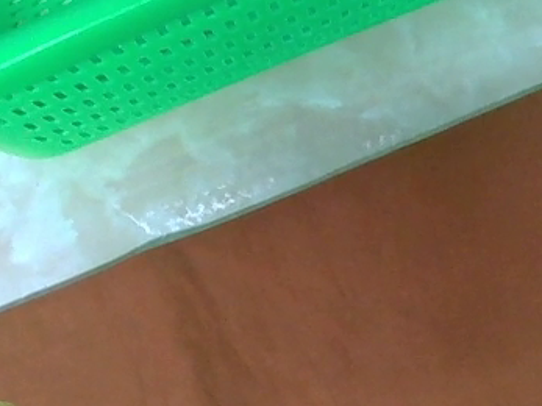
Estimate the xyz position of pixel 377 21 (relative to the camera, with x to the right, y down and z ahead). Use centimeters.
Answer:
(4.0, -6.9, 23.1)

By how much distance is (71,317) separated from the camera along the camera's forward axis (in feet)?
0.78

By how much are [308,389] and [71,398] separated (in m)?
0.09

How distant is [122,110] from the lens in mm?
226

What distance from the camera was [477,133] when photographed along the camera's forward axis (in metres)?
0.22

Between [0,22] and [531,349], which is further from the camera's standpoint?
[0,22]

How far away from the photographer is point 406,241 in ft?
0.70

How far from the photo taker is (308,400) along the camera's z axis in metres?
0.21

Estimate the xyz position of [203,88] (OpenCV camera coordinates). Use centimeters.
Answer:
(-2.5, -4.3, 23.3)

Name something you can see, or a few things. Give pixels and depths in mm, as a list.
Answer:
- basket (291, 7): 192 mm

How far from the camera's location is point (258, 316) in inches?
8.64

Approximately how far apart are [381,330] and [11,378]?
0.454ft

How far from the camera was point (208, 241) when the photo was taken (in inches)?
9.20

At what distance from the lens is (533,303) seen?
0.647 feet

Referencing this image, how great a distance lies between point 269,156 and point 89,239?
0.08m

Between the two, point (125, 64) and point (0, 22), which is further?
point (0, 22)

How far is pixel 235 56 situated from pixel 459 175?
90 millimetres
